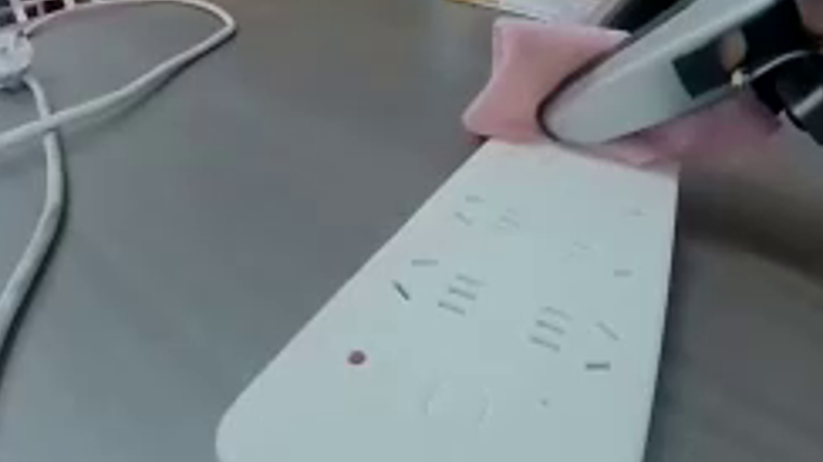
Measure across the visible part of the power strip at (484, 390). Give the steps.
Real size ≈ 8.3 cm
Edge pixels: (289, 346), (644, 427)
Apparent size = √((644 − 289)² + (427 − 346)²) = 364 px
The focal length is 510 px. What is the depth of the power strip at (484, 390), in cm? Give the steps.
Distance = focal length × real size ÷ apparent size = 510 × 8.3 ÷ 364 = 11.6 cm
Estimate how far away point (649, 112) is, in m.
0.19
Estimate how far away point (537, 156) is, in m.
0.20
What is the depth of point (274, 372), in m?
0.11
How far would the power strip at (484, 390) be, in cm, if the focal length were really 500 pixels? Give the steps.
Distance = focal length × real size ÷ apparent size = 500 × 8.3 ÷ 364 = 11.4 cm
